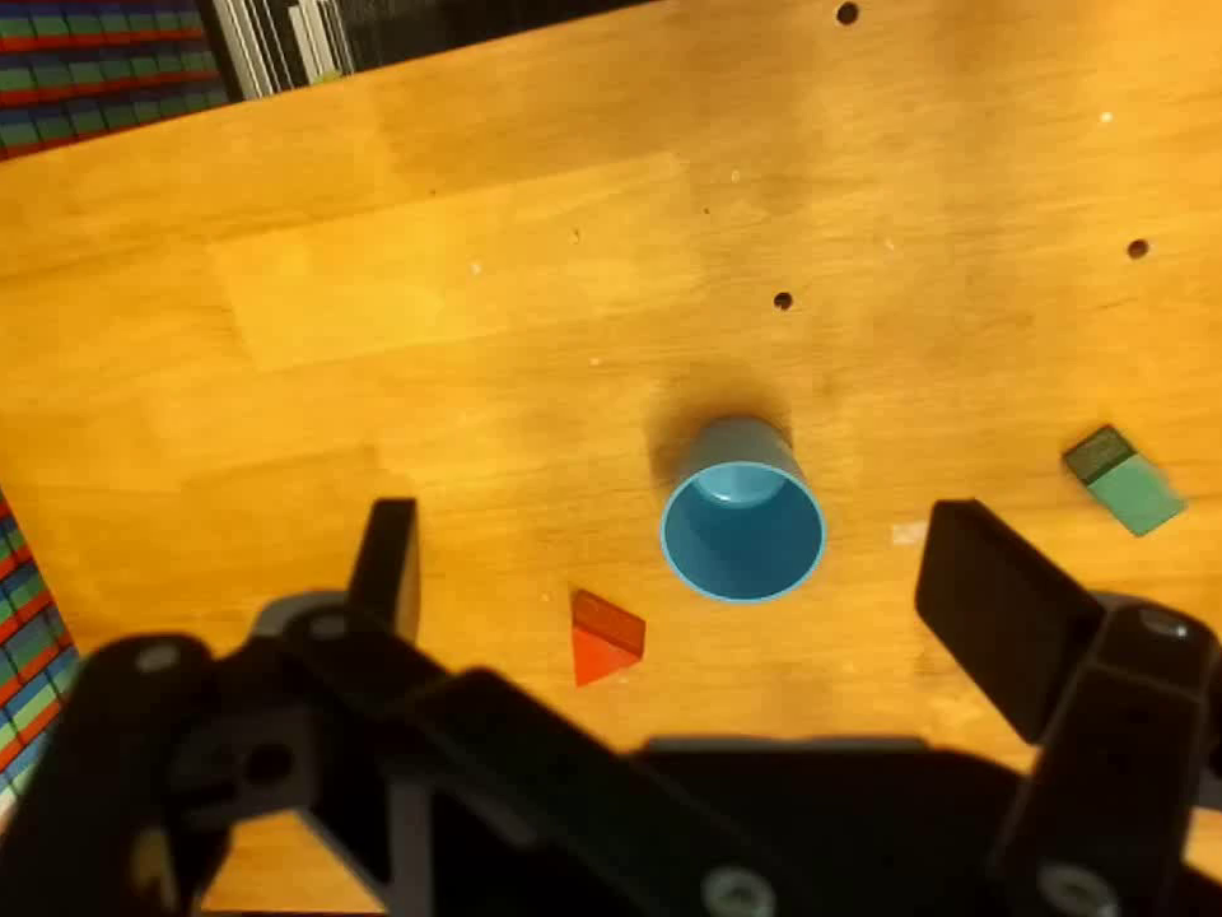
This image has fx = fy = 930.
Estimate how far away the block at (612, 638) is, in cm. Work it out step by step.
True span ≈ 4.5 cm
Opposite edges: (572, 638), (644, 638)
Span in the image = 644 - 572 = 72 px
Distance = focal length × true span / span in the image = 930 × 4.5 / 72 = 58.1 cm
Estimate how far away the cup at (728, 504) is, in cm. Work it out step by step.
True span ≈ 9.2 cm
Opposite edges: (695, 440), (776, 596)
Span in the image = √((776 - 695)² + (596 - 440)²) = 176 px
Distance = focal length × true span / span in the image = 930 × 9.2 / 176 = 48.6 cm
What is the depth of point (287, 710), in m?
0.111
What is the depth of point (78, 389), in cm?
59.9
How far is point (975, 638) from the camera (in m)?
0.143
